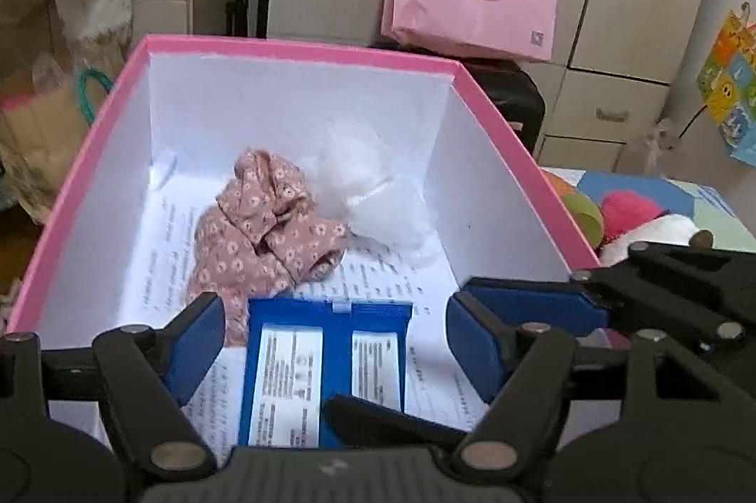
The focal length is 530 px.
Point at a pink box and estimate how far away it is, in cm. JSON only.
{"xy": [296, 54], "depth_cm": 32.2}
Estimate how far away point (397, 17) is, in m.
0.901
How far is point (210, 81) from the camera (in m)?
0.325
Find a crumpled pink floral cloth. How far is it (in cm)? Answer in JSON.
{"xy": [265, 234], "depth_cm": 29.1}
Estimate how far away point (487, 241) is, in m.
0.280
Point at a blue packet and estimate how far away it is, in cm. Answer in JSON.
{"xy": [325, 372], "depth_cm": 23.8}
